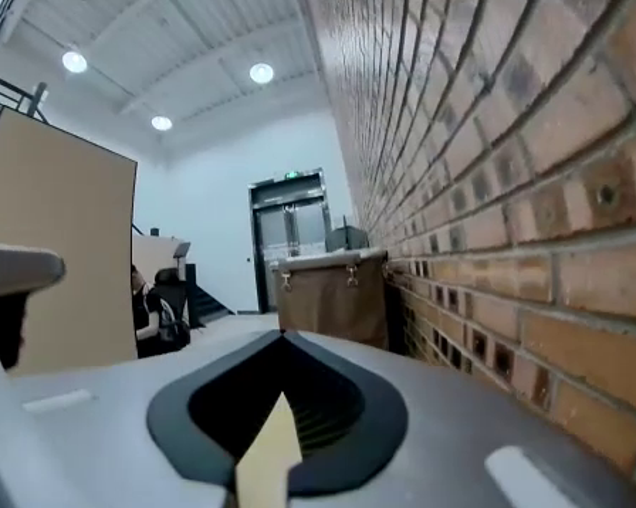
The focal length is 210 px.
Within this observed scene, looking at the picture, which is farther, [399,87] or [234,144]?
[234,144]

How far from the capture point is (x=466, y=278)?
0.353m

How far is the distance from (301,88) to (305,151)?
1867 millimetres

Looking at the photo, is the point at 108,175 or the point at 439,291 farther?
the point at 108,175

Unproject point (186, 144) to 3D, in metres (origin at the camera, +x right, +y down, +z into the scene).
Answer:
(-3.840, -3.201, 5.059)

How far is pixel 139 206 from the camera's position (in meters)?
4.296

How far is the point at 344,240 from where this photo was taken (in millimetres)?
2129

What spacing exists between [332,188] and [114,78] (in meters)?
5.819

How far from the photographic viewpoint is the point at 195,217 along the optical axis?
4984 mm

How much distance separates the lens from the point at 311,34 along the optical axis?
2935mm

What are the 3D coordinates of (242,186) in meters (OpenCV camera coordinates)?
(-1.833, -1.625, 4.791)

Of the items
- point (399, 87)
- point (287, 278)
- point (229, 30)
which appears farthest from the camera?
point (229, 30)

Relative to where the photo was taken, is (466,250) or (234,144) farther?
(234,144)

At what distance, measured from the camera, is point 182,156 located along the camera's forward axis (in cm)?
509.4

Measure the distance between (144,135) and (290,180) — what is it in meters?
4.565

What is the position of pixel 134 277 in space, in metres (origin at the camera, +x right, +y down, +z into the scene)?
(-1.458, 0.233, 1.364)

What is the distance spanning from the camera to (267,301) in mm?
4753

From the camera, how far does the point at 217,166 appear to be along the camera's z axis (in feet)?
16.075

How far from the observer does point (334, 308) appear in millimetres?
708

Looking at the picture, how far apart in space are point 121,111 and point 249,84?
3.487 metres

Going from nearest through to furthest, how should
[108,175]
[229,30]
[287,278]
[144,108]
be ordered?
[287,278]
[108,175]
[229,30]
[144,108]

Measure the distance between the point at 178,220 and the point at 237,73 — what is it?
419.9 cm

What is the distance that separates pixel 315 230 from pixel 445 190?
4238 mm
